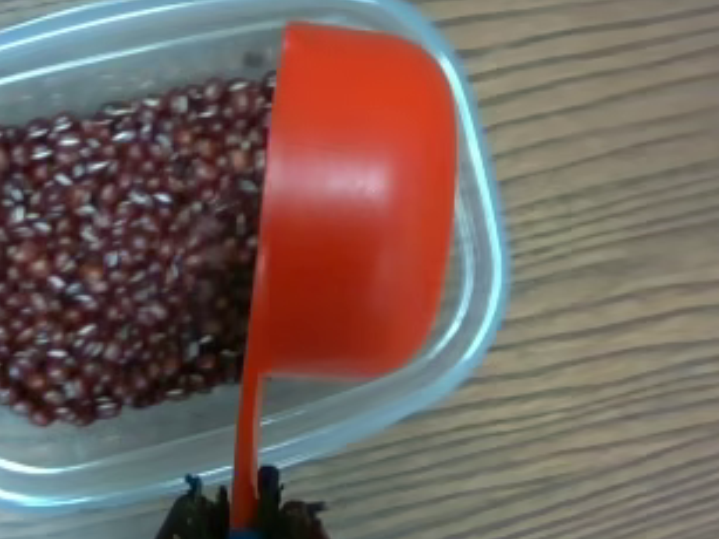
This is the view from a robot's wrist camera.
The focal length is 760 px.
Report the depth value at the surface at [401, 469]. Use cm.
~27.4 cm
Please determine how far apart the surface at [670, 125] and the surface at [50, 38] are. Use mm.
~232 mm
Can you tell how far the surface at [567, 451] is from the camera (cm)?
~29.2 cm
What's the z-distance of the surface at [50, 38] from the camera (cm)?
~17.7 cm
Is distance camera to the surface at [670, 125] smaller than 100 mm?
No
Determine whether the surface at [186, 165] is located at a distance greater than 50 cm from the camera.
No
